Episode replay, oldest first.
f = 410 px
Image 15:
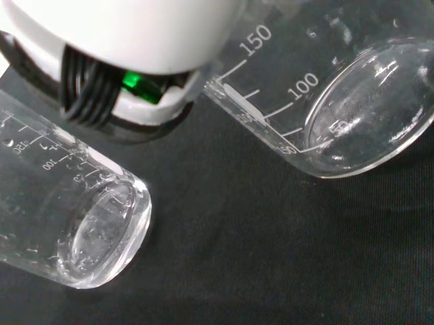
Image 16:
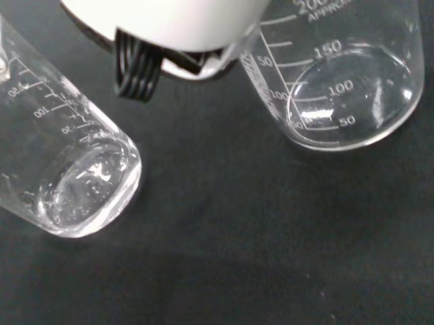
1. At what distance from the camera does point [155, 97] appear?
approx. 0.250 m
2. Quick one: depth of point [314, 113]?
approx. 0.154 m
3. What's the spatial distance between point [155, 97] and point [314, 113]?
approx. 0.123 m
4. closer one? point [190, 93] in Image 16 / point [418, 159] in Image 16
point [418, 159] in Image 16
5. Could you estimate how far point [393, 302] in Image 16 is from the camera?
approx. 0.134 m
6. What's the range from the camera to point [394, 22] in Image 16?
approx. 0.131 m
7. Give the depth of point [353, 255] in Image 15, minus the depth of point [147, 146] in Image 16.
-0.095 m
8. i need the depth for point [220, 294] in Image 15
approx. 0.156 m
